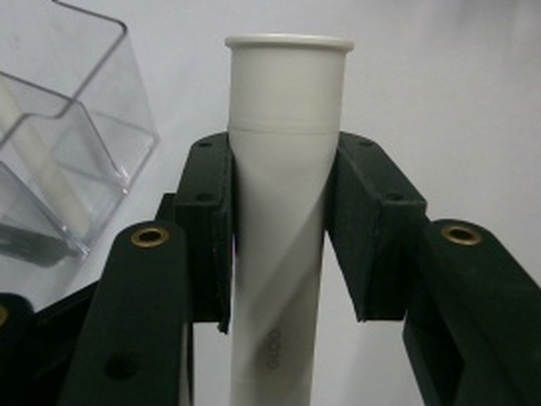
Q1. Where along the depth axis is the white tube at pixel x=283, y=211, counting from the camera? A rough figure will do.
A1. 97 millimeters

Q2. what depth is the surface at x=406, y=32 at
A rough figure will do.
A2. 313 millimeters

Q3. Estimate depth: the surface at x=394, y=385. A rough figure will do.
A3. 207 millimeters

